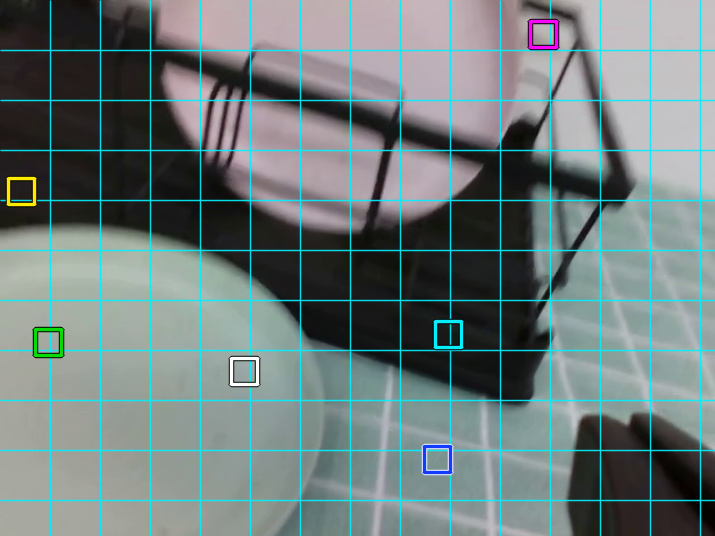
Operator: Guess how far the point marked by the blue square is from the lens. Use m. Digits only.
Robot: 0.301
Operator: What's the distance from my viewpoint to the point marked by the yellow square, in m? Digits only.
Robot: 0.362
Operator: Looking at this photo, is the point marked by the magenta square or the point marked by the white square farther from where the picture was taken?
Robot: point marked by the magenta square
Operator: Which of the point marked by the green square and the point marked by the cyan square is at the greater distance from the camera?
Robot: point marked by the cyan square
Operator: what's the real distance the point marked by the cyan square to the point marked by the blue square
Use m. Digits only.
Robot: 0.072
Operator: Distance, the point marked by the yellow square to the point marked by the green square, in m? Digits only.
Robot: 0.106
